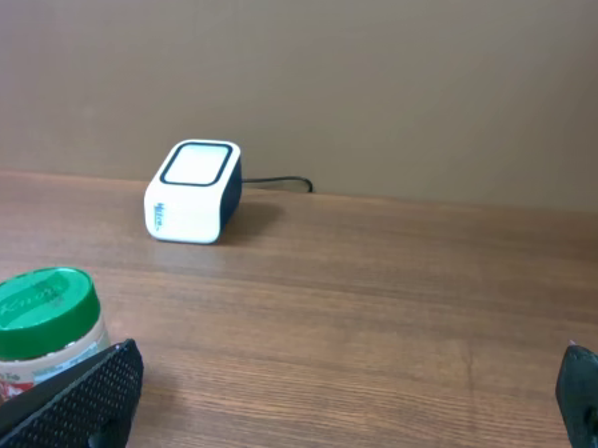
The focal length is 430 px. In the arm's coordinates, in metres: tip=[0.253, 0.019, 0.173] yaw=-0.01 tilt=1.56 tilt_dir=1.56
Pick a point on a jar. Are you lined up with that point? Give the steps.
Jar: at (38, 322)
Spot straight below the gripper: below the image
Error right in the image: about -0.179 m
Error up in the image: about 0.127 m
Image right, in the arm's axes = (cos(yaw), sin(yaw)) = (cos(-0.01), sin(-0.01)) = (1.000, -0.010)
Image up, in the arm's axes = (-sin(yaw), cos(yaw)) = (0.010, 1.000)
Move = error right * image right + error up * image up = -0.179 * (1.000, -0.010) + 0.127 * (0.010, 1.000) = (-0.178, 0.129) m
Target = tip + move = (0.253, 0.019) + (-0.178, 0.129) = (0.075, 0.148) m
Distance to move = sqrt((-0.178)^2 + 0.129^2) = 0.220 m
Lined up (within 0.02 m)? 0.220 >= 0.02, so no
